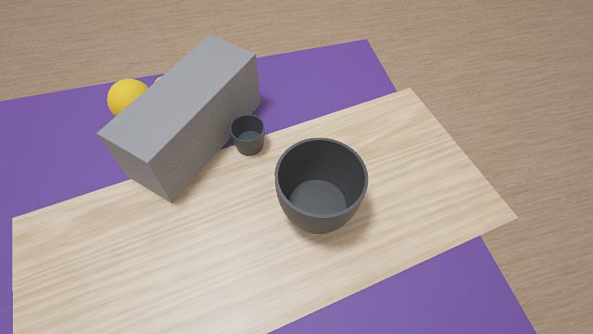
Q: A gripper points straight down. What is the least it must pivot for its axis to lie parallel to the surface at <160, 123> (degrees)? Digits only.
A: 90
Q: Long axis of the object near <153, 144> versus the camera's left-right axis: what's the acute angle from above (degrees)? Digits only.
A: 59
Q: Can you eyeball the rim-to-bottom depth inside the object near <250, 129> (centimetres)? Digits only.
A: 3.4
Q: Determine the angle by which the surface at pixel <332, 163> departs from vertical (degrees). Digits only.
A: 10
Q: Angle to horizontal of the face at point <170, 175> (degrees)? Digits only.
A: 90
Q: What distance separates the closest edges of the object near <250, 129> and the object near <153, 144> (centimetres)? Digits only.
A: 0.8
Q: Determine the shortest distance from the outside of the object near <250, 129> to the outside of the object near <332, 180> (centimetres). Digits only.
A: 6.6
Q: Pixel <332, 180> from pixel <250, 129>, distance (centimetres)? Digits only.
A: 15.1
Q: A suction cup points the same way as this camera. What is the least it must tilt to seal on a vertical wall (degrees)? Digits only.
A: 57
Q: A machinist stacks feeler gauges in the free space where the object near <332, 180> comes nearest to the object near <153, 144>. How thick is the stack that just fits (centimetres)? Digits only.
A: 11.6
